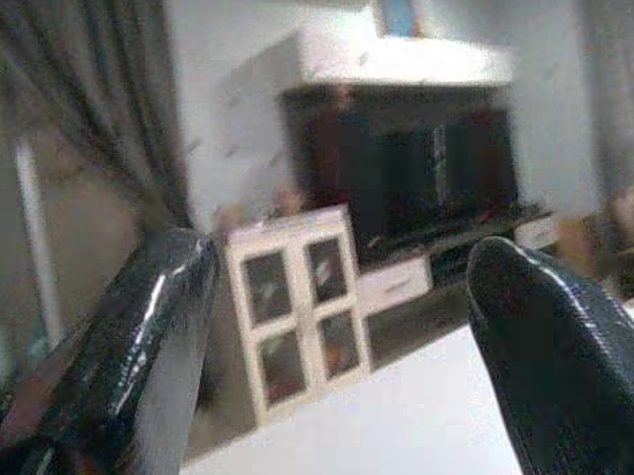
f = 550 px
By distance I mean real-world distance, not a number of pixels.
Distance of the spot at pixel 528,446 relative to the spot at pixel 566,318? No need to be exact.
2 centimetres.

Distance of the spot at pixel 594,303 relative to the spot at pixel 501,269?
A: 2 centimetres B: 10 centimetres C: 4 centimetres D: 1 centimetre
A

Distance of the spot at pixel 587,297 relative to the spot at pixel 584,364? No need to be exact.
1 centimetre.

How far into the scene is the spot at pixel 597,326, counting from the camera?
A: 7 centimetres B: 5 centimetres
A

